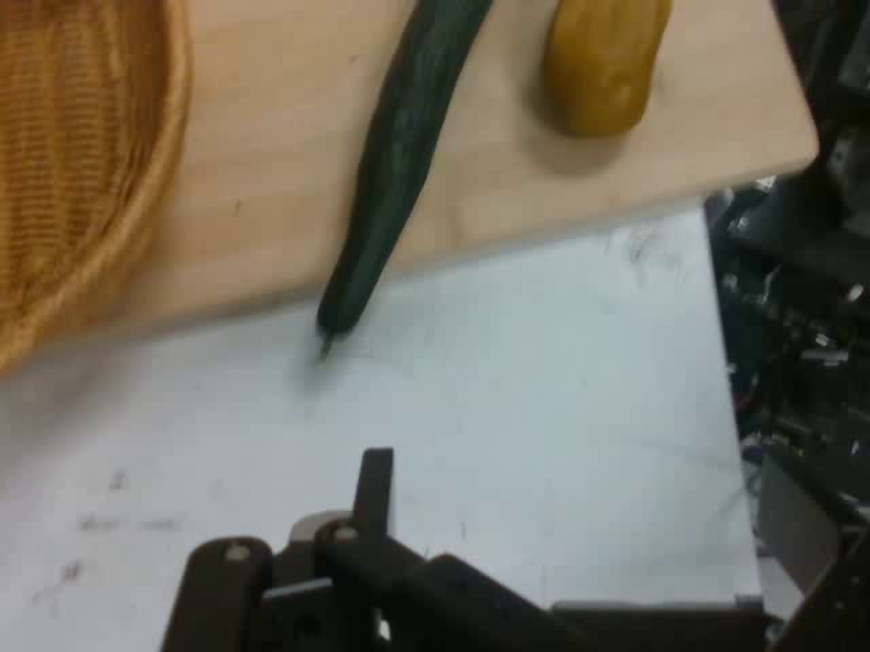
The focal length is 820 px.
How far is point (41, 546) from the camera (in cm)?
38.0
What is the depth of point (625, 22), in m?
0.379
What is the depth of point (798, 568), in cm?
14.9
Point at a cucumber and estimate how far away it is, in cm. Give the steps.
Pixel: (442, 27)
Edge pixels: (363, 153), (425, 177)
Apparent size = √((425 - 363)² + (177 - 153)²) = 66 px
Real size ≈ 3.2 cm
Depth = focal length · real size / apparent size = 820 · 3.2 / 66 = 39.8 cm
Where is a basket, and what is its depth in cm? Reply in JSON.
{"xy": [95, 71], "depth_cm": 40.9}
